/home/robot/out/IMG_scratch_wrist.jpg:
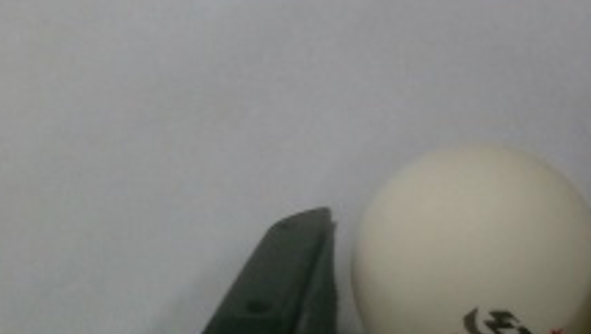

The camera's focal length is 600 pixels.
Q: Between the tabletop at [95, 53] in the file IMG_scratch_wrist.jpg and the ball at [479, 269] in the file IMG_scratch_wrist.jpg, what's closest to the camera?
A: The ball is in front.
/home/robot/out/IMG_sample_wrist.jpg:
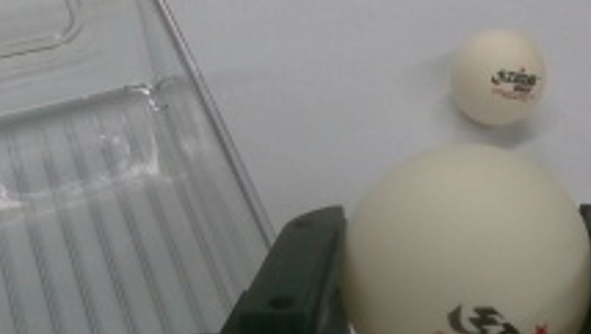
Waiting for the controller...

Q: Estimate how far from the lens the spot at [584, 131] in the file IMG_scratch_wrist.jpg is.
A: About 136 mm.
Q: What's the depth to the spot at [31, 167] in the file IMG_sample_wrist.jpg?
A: 240 mm, roughly.
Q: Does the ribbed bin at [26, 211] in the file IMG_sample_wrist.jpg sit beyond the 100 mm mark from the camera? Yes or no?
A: yes
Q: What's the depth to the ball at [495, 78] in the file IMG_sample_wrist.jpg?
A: Estimated at 228 mm.
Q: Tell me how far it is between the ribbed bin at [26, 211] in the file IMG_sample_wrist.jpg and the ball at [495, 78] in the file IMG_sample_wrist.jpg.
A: That's roughly 178 mm.
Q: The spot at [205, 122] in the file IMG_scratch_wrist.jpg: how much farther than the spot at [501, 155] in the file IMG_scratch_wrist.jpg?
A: Roughly 65 mm farther from the camera.
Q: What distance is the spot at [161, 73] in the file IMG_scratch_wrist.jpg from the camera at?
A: The depth is 149 mm.
